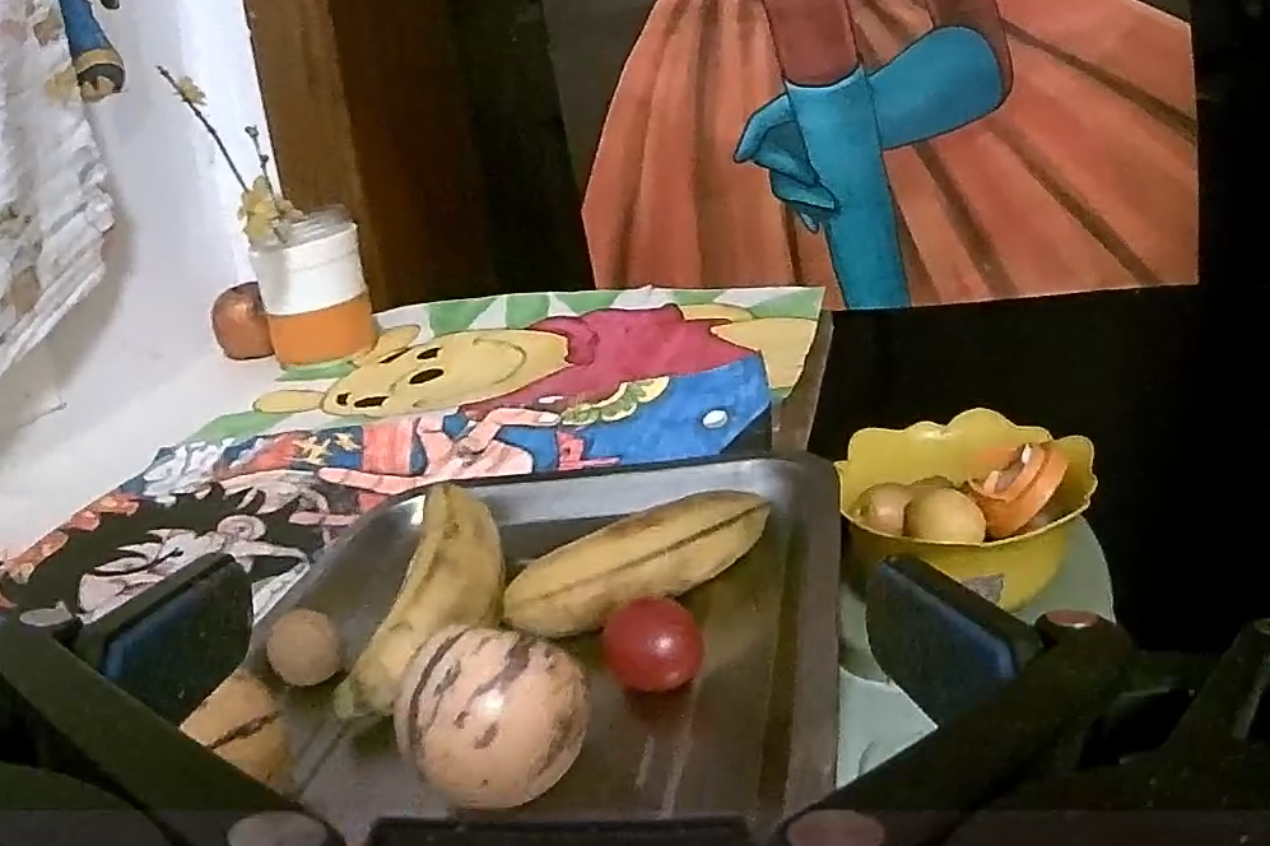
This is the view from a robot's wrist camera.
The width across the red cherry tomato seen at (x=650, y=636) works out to 2.9 cm.
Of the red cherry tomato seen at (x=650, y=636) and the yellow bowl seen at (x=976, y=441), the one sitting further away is the yellow bowl.
